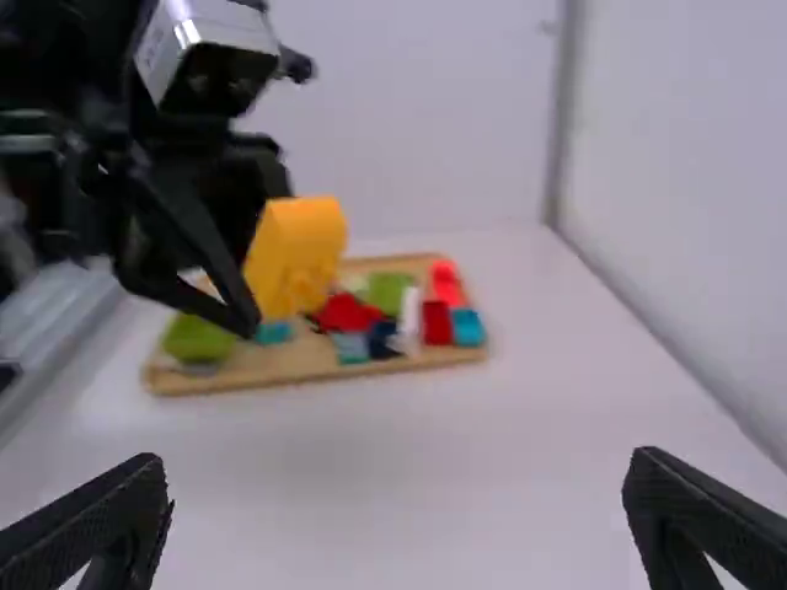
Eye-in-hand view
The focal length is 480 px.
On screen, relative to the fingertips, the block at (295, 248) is higher.
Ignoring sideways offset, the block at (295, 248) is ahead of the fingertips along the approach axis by 4.1 inches.
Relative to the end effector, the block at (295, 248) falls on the left.
